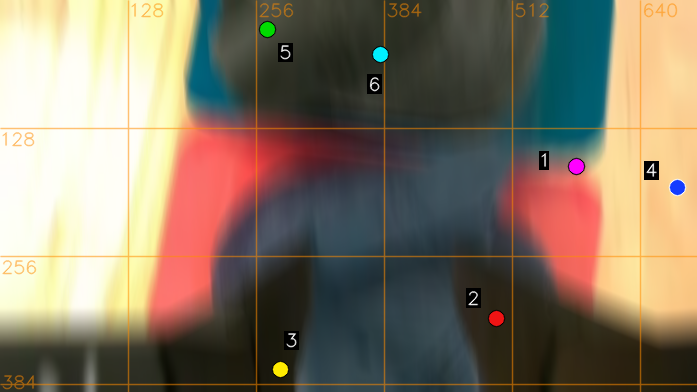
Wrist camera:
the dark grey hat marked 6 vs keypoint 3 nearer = keypoint 3
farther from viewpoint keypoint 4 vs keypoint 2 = keypoint 4
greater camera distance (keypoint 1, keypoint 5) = keypoint 1
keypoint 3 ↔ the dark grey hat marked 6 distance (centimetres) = 17.0
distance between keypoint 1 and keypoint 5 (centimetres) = 26.2
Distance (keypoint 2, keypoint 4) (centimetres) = 30.9
